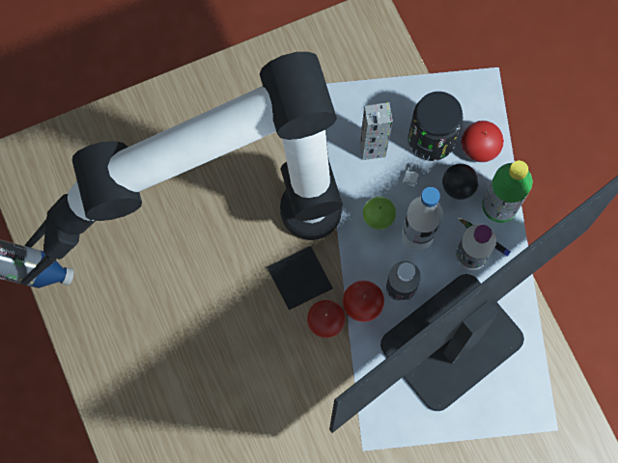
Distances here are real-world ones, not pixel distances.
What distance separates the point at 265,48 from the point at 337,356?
0.617 metres

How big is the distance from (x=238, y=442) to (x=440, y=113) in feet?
2.238

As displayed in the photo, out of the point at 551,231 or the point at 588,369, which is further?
the point at 588,369

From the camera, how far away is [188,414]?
206.0 cm

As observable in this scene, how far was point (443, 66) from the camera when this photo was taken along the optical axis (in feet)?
10.040

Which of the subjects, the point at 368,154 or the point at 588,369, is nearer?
the point at 368,154

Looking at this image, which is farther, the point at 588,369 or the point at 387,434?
the point at 588,369

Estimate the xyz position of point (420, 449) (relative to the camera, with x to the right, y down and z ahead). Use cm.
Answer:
(19.5, 38.1, 204.4)

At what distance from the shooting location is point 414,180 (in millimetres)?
2166

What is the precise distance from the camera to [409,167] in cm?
217.9

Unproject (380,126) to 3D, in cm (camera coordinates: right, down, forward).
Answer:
(12.6, -18.3, 203.9)

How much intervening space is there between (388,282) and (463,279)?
14.8 cm

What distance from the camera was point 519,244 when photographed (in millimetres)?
2149

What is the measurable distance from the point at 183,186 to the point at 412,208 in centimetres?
45.0

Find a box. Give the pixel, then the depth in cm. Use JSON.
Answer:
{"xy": [376, 130], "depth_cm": 205.3}

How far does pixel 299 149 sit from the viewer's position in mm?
1747

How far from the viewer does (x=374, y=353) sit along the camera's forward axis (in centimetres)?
209.1

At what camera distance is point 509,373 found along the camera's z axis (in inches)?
81.95
